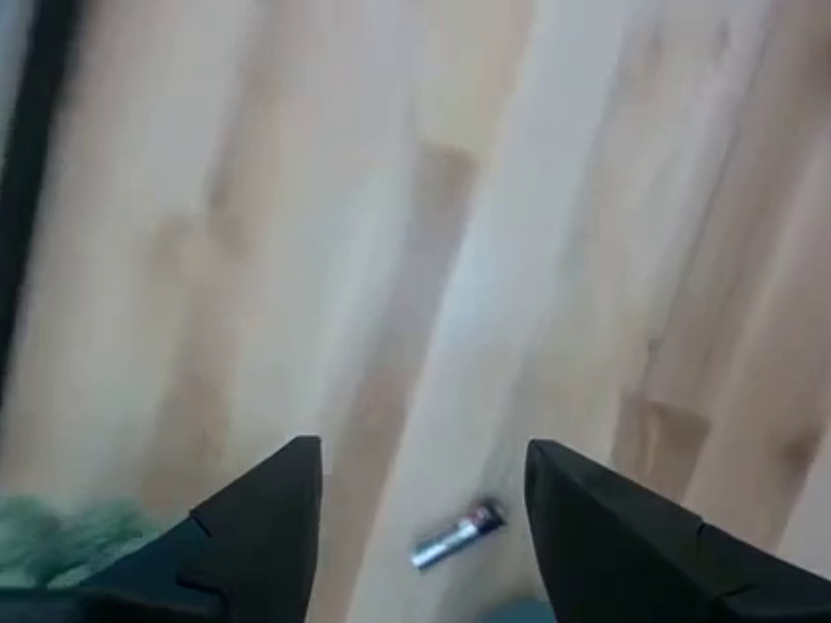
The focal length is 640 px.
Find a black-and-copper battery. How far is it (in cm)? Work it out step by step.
Location: (479, 521)
Edges: (411, 559), (501, 508)
Apparent size = √((501 - 411)² + (559 - 508)²) = 103 px
Real size ≈ 5.2 cm
Distance = focal length × real size / apparent size = 640 × 5.2 / 103 = 32.3 cm
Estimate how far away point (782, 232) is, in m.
0.272
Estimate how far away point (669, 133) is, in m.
0.280
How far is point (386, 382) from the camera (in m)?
0.317
